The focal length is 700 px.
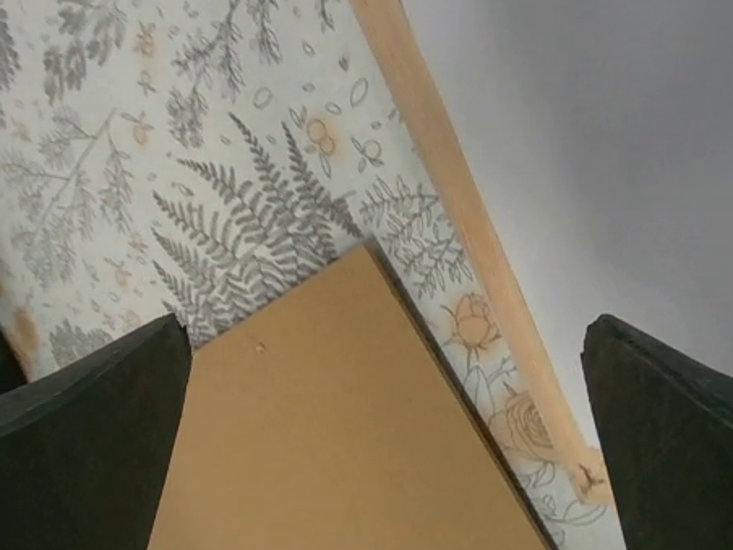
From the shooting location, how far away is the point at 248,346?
30.7cm

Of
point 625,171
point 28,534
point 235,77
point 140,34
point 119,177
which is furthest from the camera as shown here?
point 119,177

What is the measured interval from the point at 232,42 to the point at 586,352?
6.75 inches

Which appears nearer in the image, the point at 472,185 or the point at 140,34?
the point at 472,185

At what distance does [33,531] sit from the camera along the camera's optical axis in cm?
8.8

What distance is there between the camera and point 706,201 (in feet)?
0.548

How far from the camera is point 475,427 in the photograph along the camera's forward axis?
239 mm

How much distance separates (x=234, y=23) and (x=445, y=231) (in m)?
0.107

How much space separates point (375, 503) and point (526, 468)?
79 mm

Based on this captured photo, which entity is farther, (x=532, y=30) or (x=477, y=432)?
(x=477, y=432)

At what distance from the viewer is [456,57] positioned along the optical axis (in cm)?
19.6

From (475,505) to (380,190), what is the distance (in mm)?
116

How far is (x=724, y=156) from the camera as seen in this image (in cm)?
16.1

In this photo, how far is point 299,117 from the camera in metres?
0.243

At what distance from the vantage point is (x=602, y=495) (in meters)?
0.194

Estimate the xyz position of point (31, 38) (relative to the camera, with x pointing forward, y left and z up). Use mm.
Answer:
(334, 160, 113)

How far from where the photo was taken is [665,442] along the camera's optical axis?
10.5 cm

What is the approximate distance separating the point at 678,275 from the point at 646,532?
0.084m

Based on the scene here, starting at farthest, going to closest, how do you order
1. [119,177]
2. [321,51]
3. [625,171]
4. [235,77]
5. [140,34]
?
[119,177]
[140,34]
[235,77]
[321,51]
[625,171]

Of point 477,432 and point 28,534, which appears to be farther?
point 477,432

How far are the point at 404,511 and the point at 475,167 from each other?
0.147 m

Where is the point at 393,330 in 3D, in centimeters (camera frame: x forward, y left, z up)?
(24.5, -1.0, -1.9)

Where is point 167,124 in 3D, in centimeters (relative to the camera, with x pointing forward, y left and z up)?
(29.1, 8.2, 6.3)
